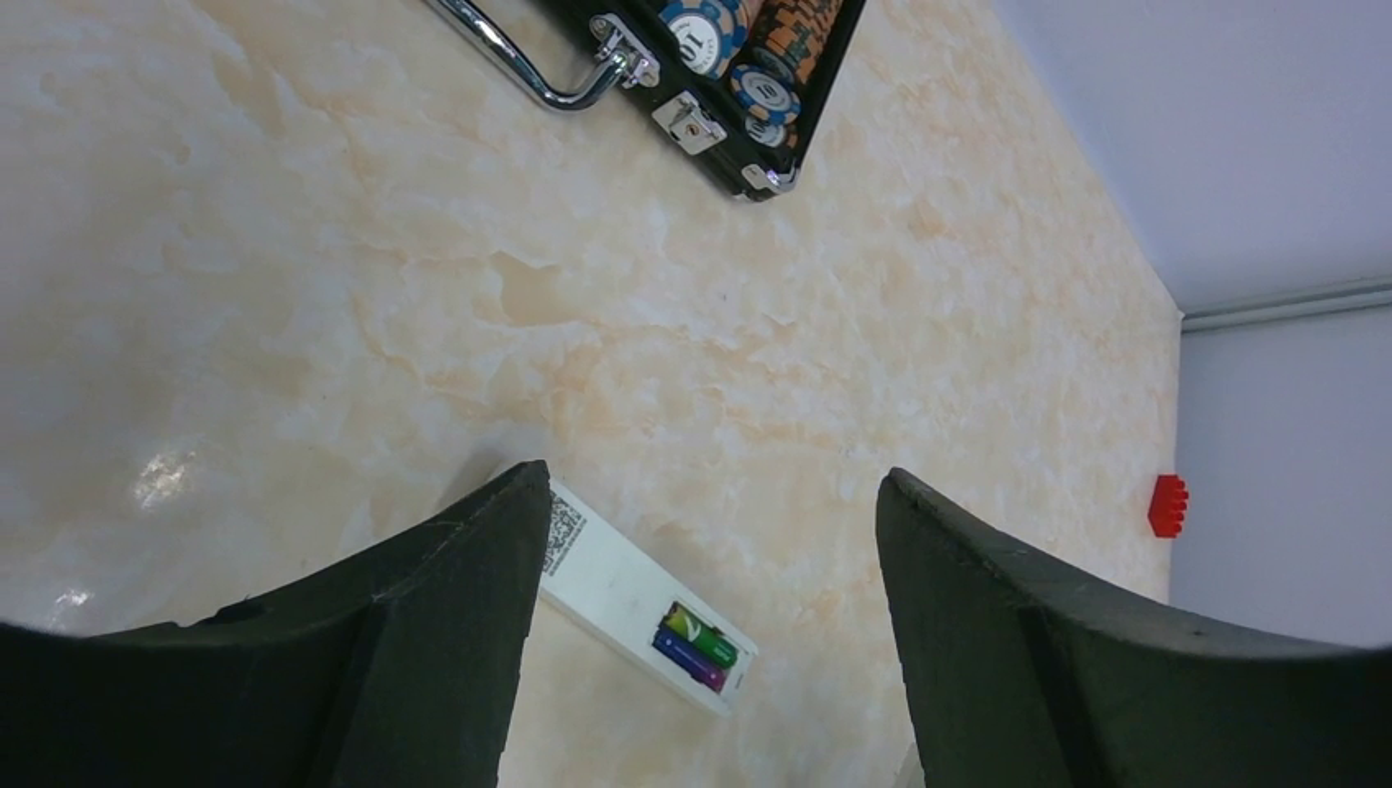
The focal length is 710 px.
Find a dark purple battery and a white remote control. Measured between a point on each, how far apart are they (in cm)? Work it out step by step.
Dark purple battery: pixel (690, 654), depth ≈ 30.2 cm
White remote control: pixel (632, 600), depth ≈ 28.4 cm
Difference across the image ≈ 3.6 cm
Depth difference = 30.2 − 28.4 = 1.8 cm
Straight-line distance = √(difference across the image² + depth difference²) = √(3.6² + 1.8²) = 4.0 cm
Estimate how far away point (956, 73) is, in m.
0.549
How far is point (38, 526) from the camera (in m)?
0.186
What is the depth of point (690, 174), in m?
0.353
